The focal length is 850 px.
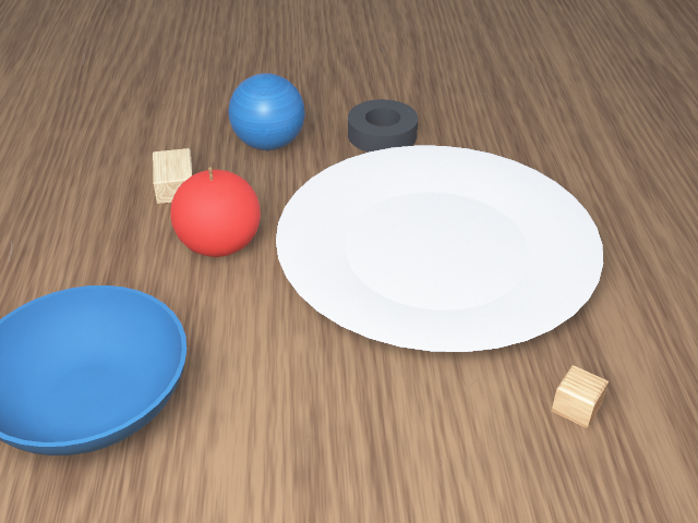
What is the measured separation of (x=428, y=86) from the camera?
85.0 centimetres

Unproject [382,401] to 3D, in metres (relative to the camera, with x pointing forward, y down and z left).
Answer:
(0.542, 0.089, -0.021)

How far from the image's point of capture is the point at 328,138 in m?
0.78

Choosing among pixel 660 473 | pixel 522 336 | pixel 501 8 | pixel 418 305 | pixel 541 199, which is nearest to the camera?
pixel 660 473

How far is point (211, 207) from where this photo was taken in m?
0.61

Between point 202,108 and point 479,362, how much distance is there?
1.312ft

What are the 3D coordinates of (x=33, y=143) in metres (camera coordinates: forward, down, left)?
(0.770, -0.107, 0.286)

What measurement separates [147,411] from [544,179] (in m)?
0.38

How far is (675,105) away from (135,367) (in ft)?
1.88

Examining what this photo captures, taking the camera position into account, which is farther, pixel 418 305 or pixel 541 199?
pixel 541 199

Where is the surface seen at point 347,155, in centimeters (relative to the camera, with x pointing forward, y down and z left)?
(75.6, -9.4, 0.1)

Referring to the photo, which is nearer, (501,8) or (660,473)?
(660,473)

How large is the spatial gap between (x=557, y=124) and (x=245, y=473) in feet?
1.53

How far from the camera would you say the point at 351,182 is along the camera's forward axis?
70.4 cm

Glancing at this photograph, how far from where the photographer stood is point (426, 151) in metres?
0.73

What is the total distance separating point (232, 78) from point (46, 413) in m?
0.44

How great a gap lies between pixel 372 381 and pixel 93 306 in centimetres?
19.3

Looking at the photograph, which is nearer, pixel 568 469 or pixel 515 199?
pixel 568 469

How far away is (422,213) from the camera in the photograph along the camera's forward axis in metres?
0.69

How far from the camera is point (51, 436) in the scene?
51.6cm

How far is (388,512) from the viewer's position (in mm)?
481

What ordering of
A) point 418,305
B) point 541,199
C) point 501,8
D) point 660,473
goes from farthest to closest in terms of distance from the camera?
1. point 501,8
2. point 541,199
3. point 418,305
4. point 660,473

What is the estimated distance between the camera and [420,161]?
2.380 ft
